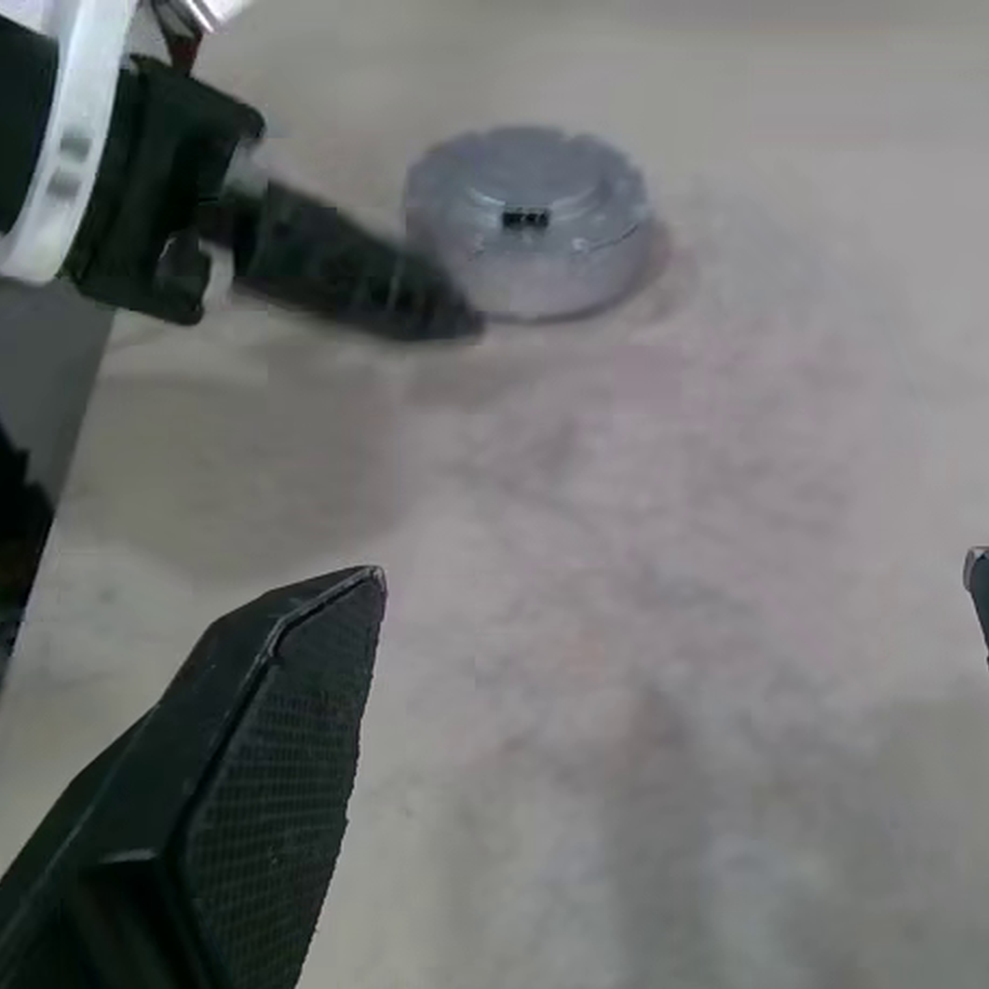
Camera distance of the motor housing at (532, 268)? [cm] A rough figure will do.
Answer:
Close to 30 centimetres.
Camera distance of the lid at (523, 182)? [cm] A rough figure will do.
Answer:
Close to 31 centimetres.
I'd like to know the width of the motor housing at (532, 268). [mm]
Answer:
About 94 millimetres, judging by the image.
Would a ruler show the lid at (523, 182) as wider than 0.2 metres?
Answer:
No.
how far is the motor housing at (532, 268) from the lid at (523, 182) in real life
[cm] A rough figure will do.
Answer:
Looks like 4 centimetres.
